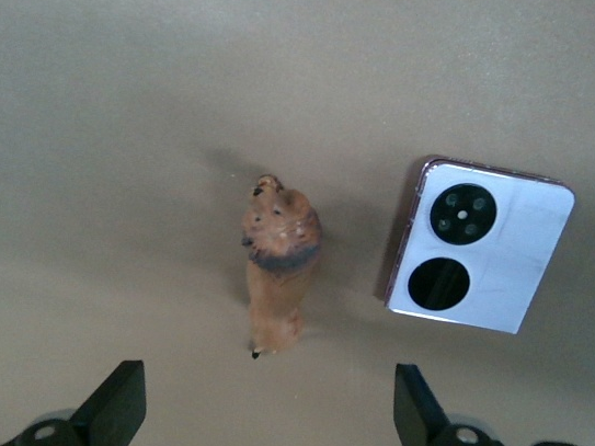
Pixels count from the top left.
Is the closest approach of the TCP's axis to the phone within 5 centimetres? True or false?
false
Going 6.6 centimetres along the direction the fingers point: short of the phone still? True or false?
false
